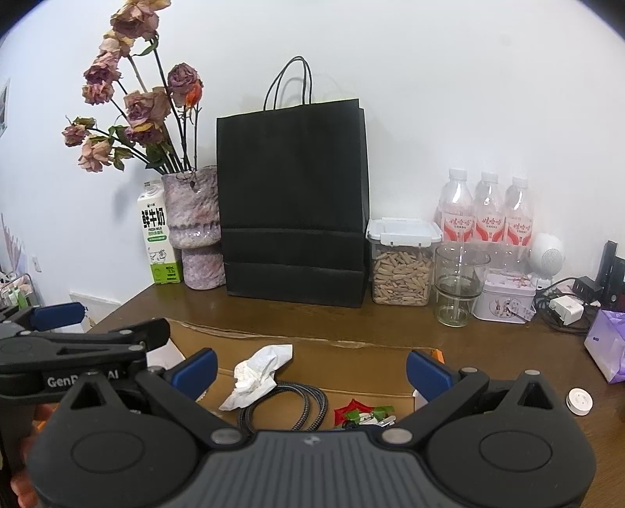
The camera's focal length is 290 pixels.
[request] Who's farther from the camera here, point 494,270 or point 386,201?
[reply] Point 386,201.
[request] Point 68,301 — depth (centimeters)?
[reply] Roughly 99.3 cm.
[request] At what distance from the camera does point 387,54 appear (centimeters)?
[reply] Roughly 38.7 cm.
[request] How much distance lies between point 387,54 and point 306,226, point to point (centimeters)?
[reply] Roughly 35.5 cm.
[request] What's the distance from my viewpoint to point 234,219 (centimeters)?
[reply] Roughly 48.1 cm.
